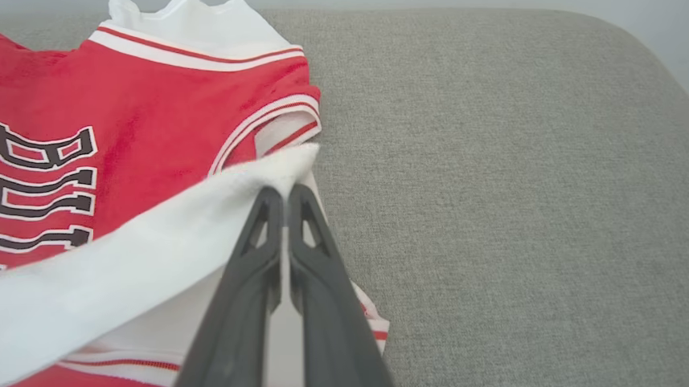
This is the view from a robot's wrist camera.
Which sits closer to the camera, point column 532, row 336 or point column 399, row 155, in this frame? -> point column 532, row 336
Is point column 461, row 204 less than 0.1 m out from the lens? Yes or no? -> No.
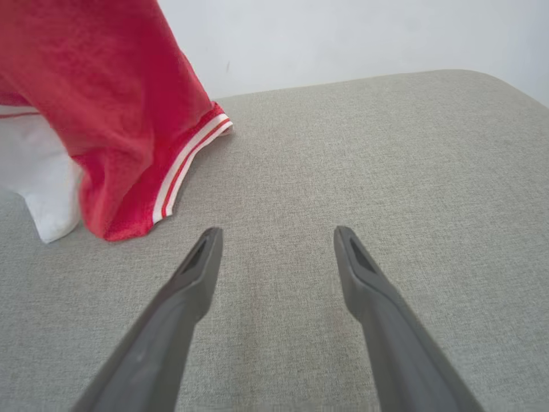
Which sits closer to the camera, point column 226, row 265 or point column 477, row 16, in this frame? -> point column 226, row 265
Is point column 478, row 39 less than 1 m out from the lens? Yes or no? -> Yes.
